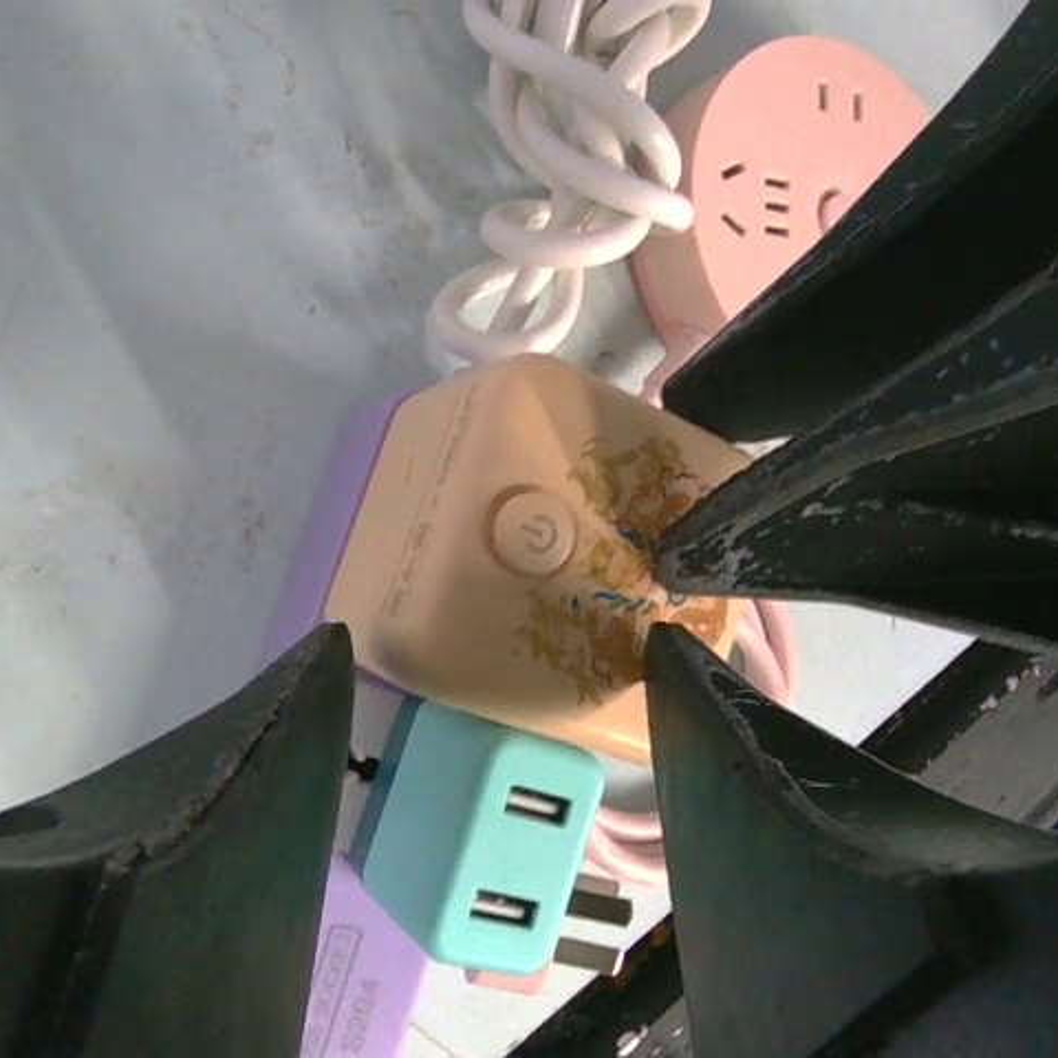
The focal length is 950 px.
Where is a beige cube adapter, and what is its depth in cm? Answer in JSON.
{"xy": [497, 600], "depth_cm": 14.3}
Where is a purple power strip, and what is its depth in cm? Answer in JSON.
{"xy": [366, 964], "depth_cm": 19.0}
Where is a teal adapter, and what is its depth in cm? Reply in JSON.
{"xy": [483, 792], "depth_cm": 15.6}
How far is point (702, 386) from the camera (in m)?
0.158
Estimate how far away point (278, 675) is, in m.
0.119
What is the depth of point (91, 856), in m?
0.060
